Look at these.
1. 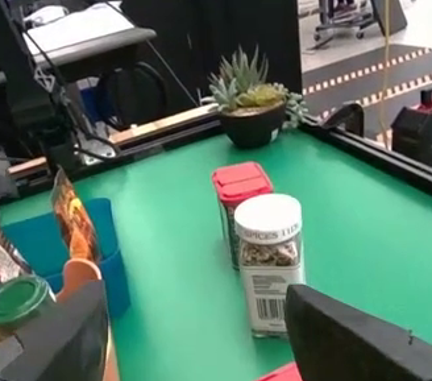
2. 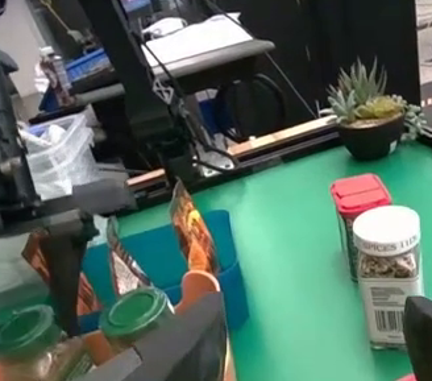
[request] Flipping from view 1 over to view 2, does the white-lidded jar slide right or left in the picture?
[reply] Right.
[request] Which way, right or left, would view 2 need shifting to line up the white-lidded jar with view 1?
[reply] Left.
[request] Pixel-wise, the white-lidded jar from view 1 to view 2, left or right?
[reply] Right.
